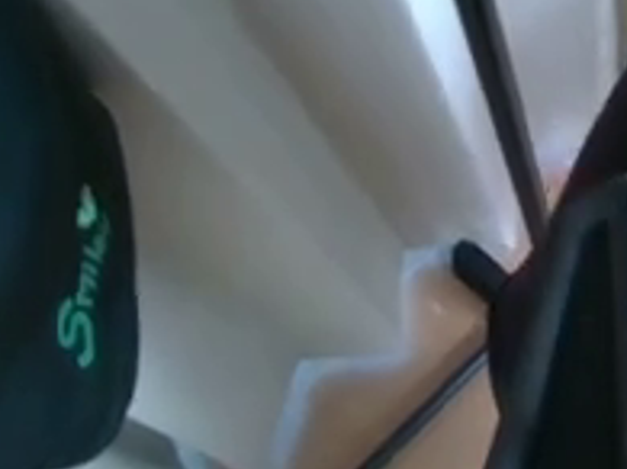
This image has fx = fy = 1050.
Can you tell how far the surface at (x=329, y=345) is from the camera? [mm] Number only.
1196
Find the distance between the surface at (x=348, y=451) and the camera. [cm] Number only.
123.6
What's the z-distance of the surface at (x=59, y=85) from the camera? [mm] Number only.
584
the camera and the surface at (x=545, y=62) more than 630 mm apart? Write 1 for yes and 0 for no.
1
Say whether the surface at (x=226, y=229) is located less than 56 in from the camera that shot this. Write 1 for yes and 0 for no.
1
